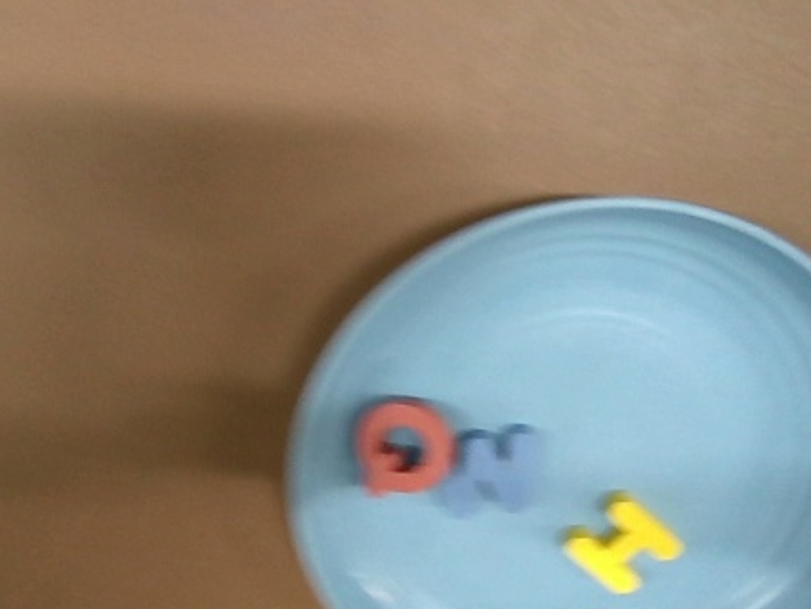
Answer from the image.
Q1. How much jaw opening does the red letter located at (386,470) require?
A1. The red letter located at (386,470): about 3.4 centimetres.

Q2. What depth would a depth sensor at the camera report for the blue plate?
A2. That's 24.7 centimetres.

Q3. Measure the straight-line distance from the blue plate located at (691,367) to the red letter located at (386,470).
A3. I'd say 10.9 centimetres.

